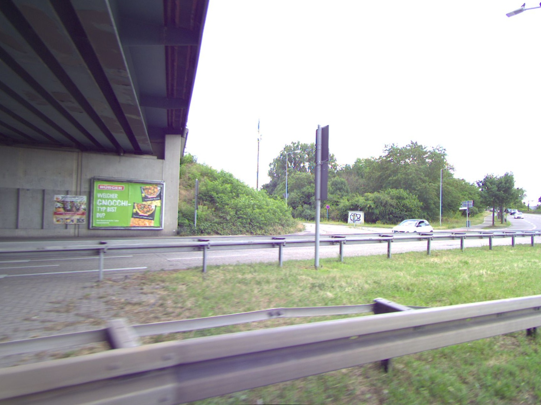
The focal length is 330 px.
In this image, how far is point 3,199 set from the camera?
56.0ft

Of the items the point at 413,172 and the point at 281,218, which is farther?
the point at 413,172

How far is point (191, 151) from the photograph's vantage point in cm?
3350

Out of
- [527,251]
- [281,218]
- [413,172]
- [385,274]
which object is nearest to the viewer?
[385,274]

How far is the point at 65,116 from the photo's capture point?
1507cm

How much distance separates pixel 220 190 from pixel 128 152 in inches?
302

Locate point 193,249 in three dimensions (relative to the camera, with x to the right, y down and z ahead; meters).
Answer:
(-1.74, 1.03, 7.61)

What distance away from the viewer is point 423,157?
62374 millimetres

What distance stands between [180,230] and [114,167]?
508 cm

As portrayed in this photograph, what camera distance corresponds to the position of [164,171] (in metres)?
20.4

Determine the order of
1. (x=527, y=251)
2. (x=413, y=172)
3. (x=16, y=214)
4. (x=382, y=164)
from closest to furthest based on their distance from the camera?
1. (x=527, y=251)
2. (x=16, y=214)
3. (x=413, y=172)
4. (x=382, y=164)

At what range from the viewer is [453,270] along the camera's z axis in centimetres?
805

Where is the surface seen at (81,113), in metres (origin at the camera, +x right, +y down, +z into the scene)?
(-7.25, -3.28, 13.03)

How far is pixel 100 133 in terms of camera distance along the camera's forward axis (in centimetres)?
1633

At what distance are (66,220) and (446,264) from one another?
1824 cm

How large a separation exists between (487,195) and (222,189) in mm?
45053

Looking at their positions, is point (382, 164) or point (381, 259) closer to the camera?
point (381, 259)

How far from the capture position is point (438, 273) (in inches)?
302

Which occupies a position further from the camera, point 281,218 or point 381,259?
point 281,218

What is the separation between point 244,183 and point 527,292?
23.8 metres

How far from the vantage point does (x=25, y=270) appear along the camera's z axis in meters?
8.28

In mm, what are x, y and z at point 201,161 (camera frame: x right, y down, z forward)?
(-7149, -4084, 34893)

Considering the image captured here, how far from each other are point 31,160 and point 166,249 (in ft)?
48.4
